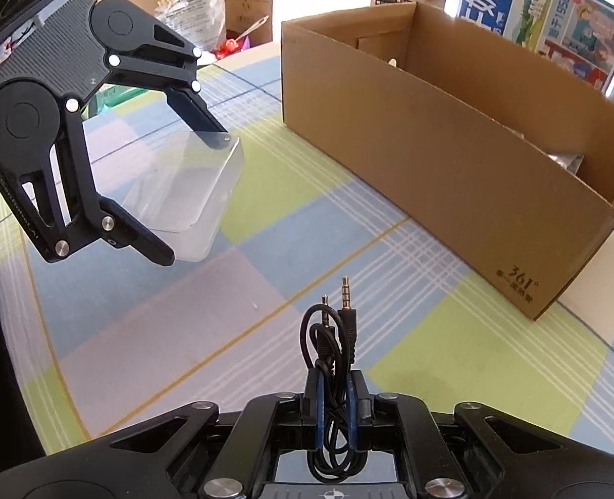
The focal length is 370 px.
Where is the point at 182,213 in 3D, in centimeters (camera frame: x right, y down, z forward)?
(-7.1, -2.1, 20.3)

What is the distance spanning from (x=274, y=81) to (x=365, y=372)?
410 millimetres

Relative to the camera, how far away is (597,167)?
0.313 metres

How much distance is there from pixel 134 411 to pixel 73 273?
139 mm

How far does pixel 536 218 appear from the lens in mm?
214

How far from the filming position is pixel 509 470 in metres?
0.048

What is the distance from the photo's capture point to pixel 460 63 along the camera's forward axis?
397 millimetres

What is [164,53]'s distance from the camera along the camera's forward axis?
7.89 inches

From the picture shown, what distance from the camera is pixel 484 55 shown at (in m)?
0.363

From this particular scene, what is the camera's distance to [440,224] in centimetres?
29.8

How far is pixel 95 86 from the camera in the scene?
15.8cm

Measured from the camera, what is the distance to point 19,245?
29.5 cm

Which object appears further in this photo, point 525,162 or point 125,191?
point 125,191

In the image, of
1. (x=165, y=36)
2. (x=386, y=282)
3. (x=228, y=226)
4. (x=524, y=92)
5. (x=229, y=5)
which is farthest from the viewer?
(x=229, y=5)

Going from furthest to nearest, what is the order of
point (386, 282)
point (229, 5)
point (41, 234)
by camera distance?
point (229, 5)
point (386, 282)
point (41, 234)

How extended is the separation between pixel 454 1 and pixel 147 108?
50.3 centimetres

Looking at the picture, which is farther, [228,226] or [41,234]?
[228,226]

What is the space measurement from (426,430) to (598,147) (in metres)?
0.402

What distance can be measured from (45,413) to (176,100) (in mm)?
237

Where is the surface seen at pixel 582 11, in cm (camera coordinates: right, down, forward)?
(37.2, -35.0, 33.2)

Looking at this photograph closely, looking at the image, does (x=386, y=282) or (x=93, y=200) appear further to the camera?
(x=386, y=282)

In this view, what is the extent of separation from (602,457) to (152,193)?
0.777 ft

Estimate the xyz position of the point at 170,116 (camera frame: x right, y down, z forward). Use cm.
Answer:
(-17.2, -16.8, 42.4)
